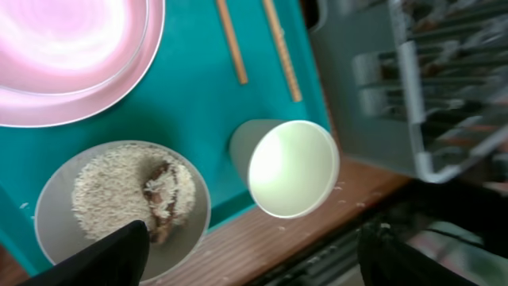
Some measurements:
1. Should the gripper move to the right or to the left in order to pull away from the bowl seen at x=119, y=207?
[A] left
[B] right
B
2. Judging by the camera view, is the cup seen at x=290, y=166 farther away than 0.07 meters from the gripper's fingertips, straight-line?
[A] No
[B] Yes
B
